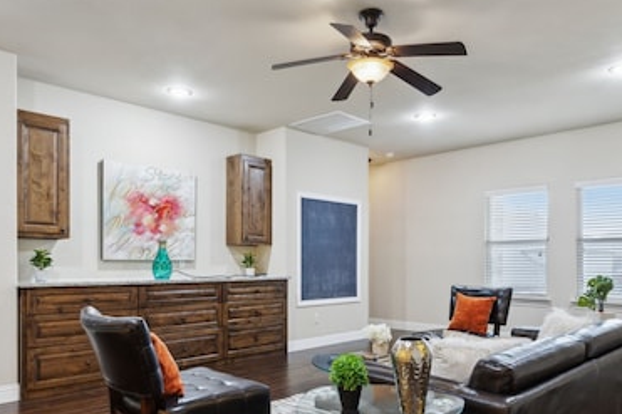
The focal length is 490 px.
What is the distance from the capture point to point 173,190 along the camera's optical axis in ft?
19.9

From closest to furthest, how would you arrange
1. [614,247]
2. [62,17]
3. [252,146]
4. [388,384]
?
[388,384] < [62,17] < [614,247] < [252,146]

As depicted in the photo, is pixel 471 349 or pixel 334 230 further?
pixel 334 230

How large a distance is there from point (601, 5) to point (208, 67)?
126 inches

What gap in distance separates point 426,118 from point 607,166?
2.39 meters

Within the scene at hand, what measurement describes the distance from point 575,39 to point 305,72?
2.31m

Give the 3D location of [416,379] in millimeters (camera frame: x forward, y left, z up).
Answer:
(1738, -394, -641)

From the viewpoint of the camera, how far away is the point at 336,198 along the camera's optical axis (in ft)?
23.5

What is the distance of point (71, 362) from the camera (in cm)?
453

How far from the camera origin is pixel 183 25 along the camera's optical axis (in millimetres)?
3977

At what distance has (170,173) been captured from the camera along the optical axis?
6075mm

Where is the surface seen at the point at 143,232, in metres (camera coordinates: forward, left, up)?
(5.77, 1.87, -0.31)

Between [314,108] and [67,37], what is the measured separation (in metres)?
2.52

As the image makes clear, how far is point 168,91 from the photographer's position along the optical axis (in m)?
5.45

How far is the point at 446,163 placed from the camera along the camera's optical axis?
25.6 ft

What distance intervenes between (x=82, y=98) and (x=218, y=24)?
2.38 metres

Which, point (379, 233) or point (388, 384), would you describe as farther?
point (379, 233)

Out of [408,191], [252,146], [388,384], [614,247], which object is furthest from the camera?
[408,191]

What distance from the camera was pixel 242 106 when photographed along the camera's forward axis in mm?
5850

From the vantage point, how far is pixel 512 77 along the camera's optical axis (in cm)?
472

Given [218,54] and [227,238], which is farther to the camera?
[227,238]

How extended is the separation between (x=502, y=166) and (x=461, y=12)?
159 inches

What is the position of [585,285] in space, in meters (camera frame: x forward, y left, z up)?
(6.04, -3.59, -1.02)
